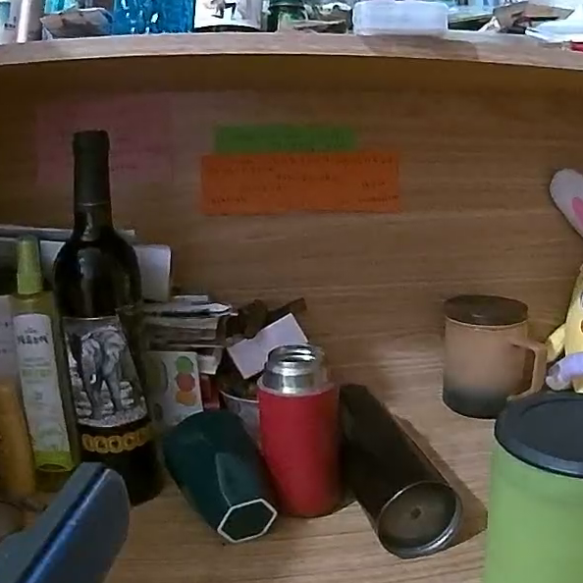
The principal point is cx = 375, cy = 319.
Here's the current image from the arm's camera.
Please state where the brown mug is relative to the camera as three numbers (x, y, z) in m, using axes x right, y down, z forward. 0.108, 0.030, 0.600
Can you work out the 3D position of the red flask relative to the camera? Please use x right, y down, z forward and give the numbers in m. -0.056, 0.078, 0.425
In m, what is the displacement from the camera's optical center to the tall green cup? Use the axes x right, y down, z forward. 0.060, 0.089, 0.176
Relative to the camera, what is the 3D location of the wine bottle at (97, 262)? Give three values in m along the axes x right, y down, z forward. -0.207, -0.027, 0.410
